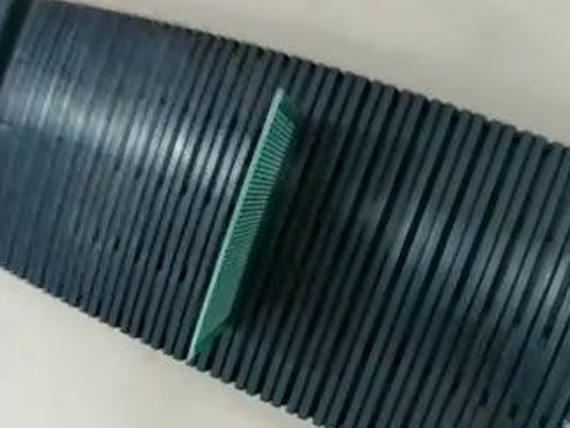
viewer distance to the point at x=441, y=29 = 33 centimeters
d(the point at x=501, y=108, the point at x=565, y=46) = 5 centimeters
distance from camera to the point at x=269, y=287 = 33 centimeters
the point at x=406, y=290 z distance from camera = 31 centimeters
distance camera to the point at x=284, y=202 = 33 centimeters
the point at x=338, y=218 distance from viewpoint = 32 centimeters
